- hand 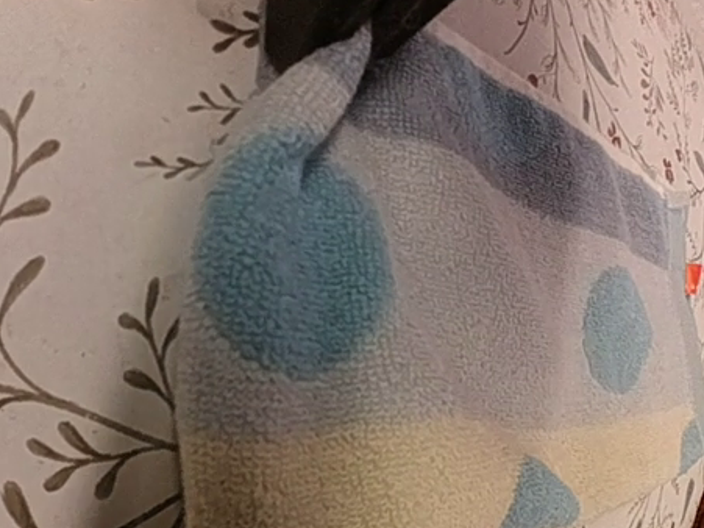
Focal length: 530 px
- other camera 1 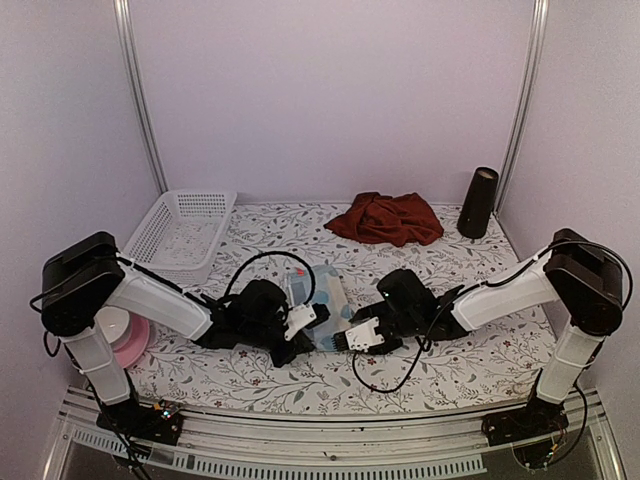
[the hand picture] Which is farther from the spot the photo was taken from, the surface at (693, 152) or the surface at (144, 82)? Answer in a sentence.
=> Checking the surface at (693, 152) against the surface at (144, 82), the farther from the camera turns out to be the surface at (693, 152).
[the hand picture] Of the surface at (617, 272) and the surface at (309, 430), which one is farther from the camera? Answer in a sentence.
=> When the surface at (309, 430) and the surface at (617, 272) are compared by camera distance, the farther is the surface at (617, 272).
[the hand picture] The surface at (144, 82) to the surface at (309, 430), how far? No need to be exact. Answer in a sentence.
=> A straight line from the surface at (144, 82) to the surface at (309, 430) would be 70 millimetres long.
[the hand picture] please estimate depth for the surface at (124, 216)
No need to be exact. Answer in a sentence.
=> The surface at (124, 216) sits 88 millimetres from the camera.
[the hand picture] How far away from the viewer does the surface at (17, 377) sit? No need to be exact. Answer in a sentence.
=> The z-distance from the camera to the surface at (17, 377) is 73 millimetres.
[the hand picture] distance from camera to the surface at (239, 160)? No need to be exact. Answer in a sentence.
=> From where the picture was taken, the surface at (239, 160) is about 83 millimetres away.
